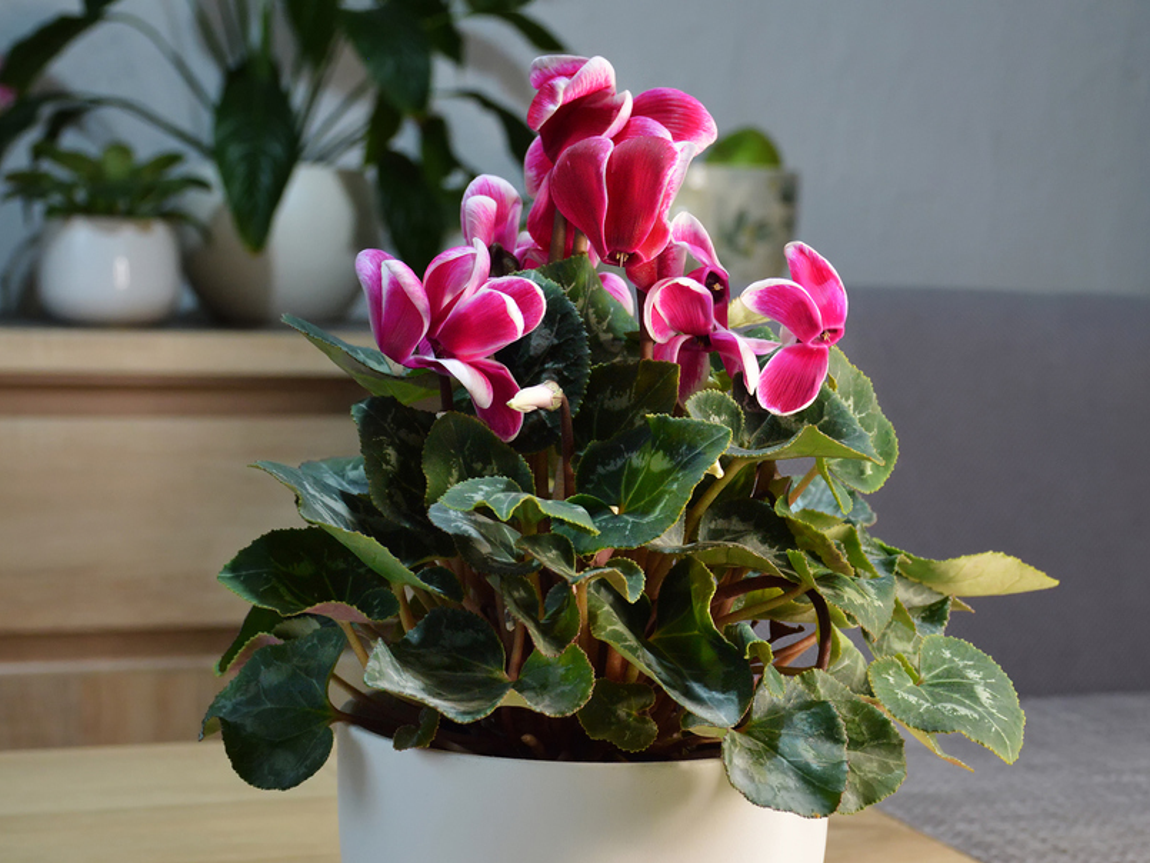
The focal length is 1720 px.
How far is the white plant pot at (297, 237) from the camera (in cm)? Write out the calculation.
Edges: (200, 240), (373, 240)
Actual span ≈ 21.6 cm
Apparent span = 373 − 200 = 173 px
Depth = focal length × actual span ÷ apparent span = 1720 × 21.6 ÷ 173 = 214.8 cm
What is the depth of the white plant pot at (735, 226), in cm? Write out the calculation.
Edges: (735, 166), (735, 296)
Actual span ≈ 16.7 cm
Apparent span = 296 − 166 = 130 px
Depth = focal length × actual span ÷ apparent span = 1720 × 16.7 ÷ 130 = 221.0 cm
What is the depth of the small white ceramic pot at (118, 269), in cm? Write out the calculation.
Edges: (37, 269), (180, 269)
Actual span ≈ 16.9 cm
Apparent span = 180 − 37 = 143 px
Depth = focal length × actual span ÷ apparent span = 1720 × 16.9 ÷ 143 = 203.3 cm
